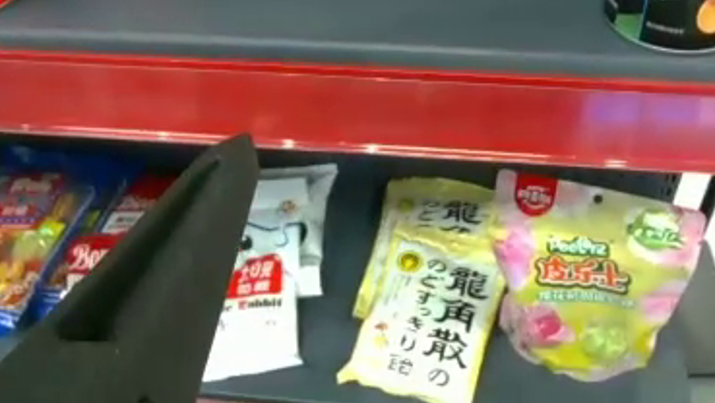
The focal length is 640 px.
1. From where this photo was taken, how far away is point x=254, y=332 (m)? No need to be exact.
0.66
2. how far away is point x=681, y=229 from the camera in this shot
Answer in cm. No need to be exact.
47
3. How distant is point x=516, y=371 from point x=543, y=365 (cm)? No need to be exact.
3
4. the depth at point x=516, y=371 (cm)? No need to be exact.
61
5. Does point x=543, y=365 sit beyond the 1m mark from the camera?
No.
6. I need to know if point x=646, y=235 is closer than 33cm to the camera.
No.
